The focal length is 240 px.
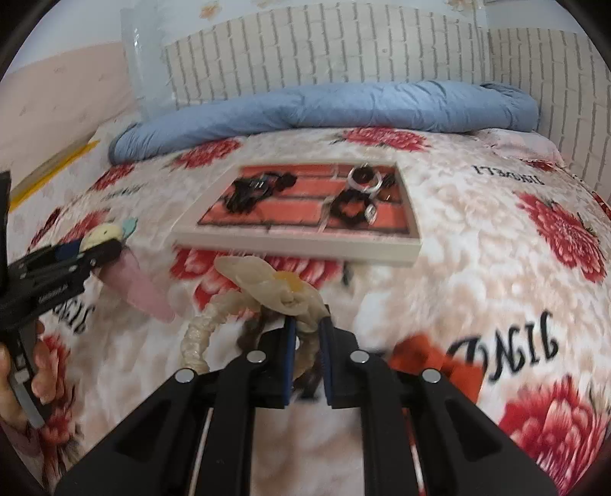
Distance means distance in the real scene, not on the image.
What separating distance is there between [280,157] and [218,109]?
1.635ft

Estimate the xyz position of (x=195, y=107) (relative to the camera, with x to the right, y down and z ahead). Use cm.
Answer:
(-52.3, -67.7, 87.4)

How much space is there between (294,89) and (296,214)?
0.740m

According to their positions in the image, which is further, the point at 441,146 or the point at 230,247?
the point at 441,146

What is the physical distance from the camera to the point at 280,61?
2.945 feet

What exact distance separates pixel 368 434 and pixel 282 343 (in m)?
0.050

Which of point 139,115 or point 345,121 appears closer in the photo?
point 345,121

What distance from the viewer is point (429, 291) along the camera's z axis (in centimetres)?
22.2

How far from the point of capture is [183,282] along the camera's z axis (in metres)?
0.265

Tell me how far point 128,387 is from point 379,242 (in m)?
0.308

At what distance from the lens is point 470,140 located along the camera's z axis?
0.613 metres

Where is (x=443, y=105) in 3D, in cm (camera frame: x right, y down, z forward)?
(48.3, -51.1, 60.6)

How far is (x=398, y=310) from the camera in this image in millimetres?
213

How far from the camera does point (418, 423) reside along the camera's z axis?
0.172 feet

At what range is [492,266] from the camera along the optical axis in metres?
0.224

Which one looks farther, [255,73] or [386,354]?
[255,73]

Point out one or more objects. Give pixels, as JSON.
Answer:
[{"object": "cream braided band", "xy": [267, 282]}]

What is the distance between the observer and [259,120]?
0.740 metres
